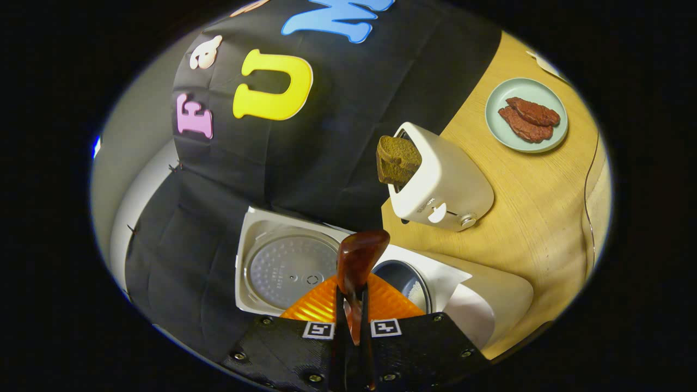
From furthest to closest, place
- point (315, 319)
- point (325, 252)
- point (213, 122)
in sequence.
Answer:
point (213, 122), point (325, 252), point (315, 319)

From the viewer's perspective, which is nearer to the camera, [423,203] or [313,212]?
[423,203]

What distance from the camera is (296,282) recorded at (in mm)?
264

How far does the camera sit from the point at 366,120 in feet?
1.647

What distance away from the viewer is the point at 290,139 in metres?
0.574

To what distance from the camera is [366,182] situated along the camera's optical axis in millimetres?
668

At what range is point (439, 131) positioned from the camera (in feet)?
1.616

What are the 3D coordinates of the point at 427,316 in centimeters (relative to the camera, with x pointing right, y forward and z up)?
(3.8, 6.0, -6.5)

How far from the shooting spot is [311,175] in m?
0.672

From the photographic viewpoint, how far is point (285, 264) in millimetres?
256

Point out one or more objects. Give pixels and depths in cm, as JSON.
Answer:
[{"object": "toaster", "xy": [444, 182], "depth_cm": 21.4}]

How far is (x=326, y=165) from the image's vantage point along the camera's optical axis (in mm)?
636

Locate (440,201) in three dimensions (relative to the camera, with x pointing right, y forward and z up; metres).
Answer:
(0.132, 0.231, -0.004)

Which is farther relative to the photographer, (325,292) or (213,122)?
(213,122)

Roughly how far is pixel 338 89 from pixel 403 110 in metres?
0.210

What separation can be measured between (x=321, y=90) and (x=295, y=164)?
1.100 feet

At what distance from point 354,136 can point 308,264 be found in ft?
1.516

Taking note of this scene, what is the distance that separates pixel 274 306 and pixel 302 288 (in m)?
0.079
